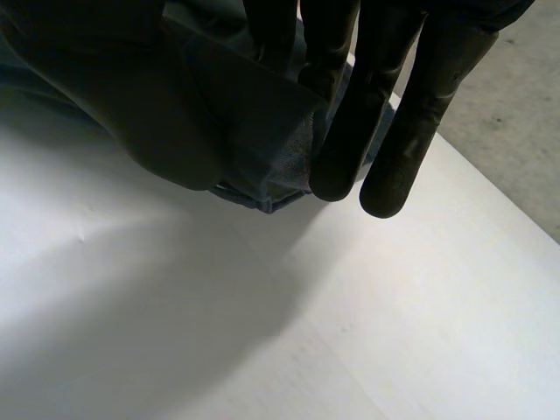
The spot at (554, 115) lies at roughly 51.8cm from the camera.
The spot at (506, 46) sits 53.2cm from the camera.
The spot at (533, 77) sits 52.2cm from the camera.
